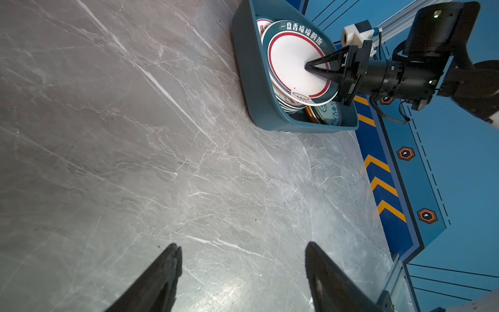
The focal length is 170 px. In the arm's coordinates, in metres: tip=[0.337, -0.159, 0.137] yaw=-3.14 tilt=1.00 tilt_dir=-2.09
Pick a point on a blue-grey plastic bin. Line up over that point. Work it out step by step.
Blue-grey plastic bin: pixel (271, 118)
Spot straight below the gripper: (169, 239)
Error right in the picture ≈ 0.115 m
Error up in the picture ≈ 0.155 m
Picture right, in the arm's axes = (cos(yaw), sin(yaw)) = (cos(-3.14), sin(-3.14)) = (-1.000, -0.002)
Picture up, in the arm's axes = (-sin(yaw), cos(yaw)) = (0.002, -1.000)
Move = error right × picture right + error up × picture up = 0.115 × (-1.000, -0.002) + 0.155 × (0.002, -1.000) = (-0.115, -0.155) m
Goal = tip + move = (0.337, -0.159) + (-0.115, -0.155) = (0.222, -0.314) m
Distance to move = √((-0.115)² + (-0.155)²) = 0.193 m
Lined up before moving (within 0.02 m)? 0.193 ≥ 0.02, so no
